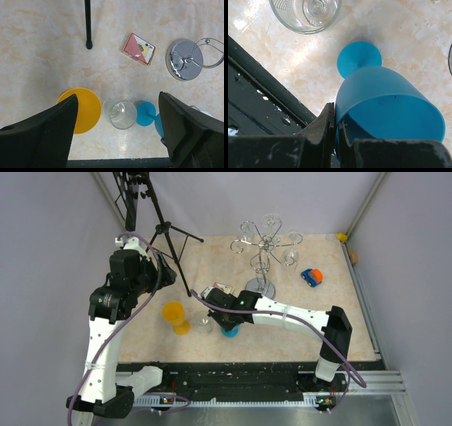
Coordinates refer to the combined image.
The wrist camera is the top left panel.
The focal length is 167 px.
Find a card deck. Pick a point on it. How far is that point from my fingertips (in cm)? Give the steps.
Where the fingertips would meet: pixel (120, 97), depth ~ 14.9 cm
Card deck: pixel (139, 48), depth ~ 51.0 cm
Forward = object depth - fingertip depth = 51.0 - 14.9 = 36.1 cm
Right of the fingertips ~ 5.7 cm
Down from the fingertips ~ -10.1 cm
Distance = sqrt(forward**2 + right**2 + down**2) = sqrt(36.1**2 + 5.7**2 + (-10.1)**2) = 37.9 cm
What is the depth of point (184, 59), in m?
0.565
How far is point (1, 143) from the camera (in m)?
0.051
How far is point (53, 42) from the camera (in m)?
0.449
